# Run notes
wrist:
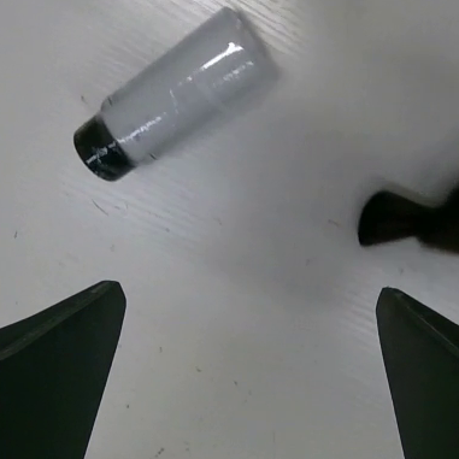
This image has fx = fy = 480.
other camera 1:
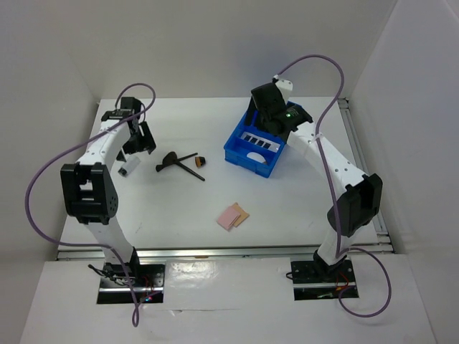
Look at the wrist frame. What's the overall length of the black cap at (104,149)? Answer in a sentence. The estimated length of the black cap at (104,149) is 2.7 cm.
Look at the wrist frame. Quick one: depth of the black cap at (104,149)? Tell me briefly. The depth at the black cap at (104,149) is 20.7 cm.
